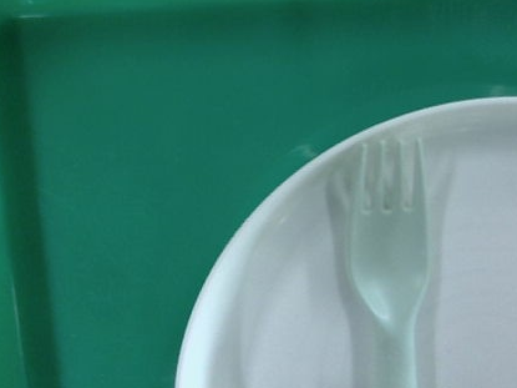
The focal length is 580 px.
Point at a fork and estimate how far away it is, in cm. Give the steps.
Location: (389, 242)
Opposite edges: (349, 276), (429, 276)
Size in the image = 429 - 349 = 80 px
Real size ≈ 2.5 cm
Distance = focal length * real size / size in the image = 580 * 2.5 / 80 = 18.1 cm
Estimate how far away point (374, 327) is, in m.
0.18
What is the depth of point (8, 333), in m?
0.18
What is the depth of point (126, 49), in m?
0.18
